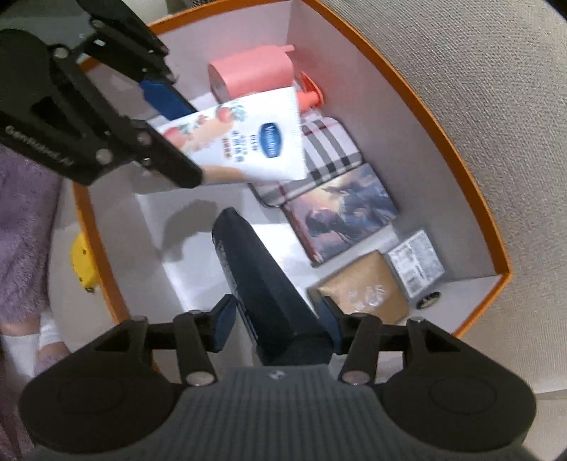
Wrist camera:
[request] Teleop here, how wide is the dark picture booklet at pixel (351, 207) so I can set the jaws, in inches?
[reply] About 2.3 inches across.
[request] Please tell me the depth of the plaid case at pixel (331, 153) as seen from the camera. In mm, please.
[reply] Somewhere near 242 millimeters.
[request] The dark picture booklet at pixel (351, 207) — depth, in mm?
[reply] 231 millimeters.
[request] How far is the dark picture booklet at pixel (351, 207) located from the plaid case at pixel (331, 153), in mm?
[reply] They're about 56 millimeters apart.
